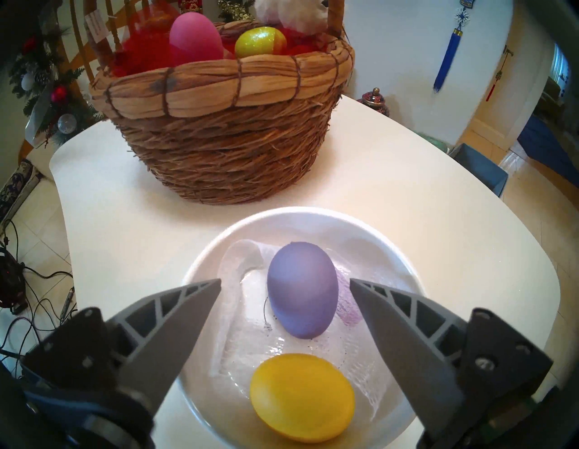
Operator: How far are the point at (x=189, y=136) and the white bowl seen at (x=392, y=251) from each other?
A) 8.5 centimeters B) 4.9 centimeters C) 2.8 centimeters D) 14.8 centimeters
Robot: D)
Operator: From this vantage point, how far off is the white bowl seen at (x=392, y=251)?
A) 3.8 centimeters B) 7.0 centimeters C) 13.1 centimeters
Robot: C)
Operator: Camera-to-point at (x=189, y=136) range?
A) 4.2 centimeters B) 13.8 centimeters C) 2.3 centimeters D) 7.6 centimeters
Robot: B)
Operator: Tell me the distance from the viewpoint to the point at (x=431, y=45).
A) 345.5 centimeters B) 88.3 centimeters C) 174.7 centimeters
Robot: B)
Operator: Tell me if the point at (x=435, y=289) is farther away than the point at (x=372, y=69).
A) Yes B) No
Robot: B)
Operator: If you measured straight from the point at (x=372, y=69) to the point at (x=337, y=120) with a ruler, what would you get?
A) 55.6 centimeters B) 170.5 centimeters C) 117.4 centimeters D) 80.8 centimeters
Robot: C)
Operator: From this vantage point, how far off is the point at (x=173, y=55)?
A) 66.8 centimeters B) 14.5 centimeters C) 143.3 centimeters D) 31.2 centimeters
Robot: B)
